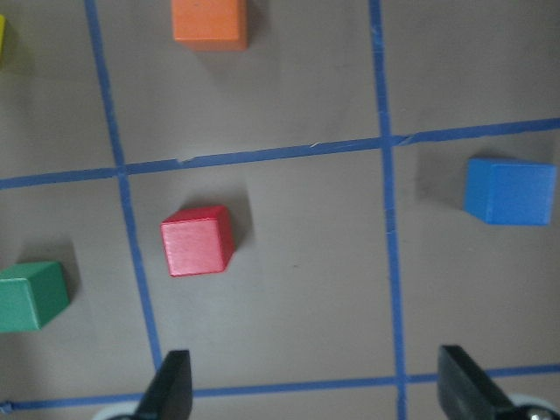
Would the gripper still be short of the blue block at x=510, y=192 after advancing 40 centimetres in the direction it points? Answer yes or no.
no
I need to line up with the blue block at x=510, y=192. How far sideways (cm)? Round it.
right 17
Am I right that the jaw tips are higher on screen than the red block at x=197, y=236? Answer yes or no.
no
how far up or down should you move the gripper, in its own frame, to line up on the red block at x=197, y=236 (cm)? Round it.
up 2
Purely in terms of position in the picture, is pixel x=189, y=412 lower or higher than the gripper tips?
lower
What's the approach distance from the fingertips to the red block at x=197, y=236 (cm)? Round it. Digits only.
18
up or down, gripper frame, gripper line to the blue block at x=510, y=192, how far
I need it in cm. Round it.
up 6
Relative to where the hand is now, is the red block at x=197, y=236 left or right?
left
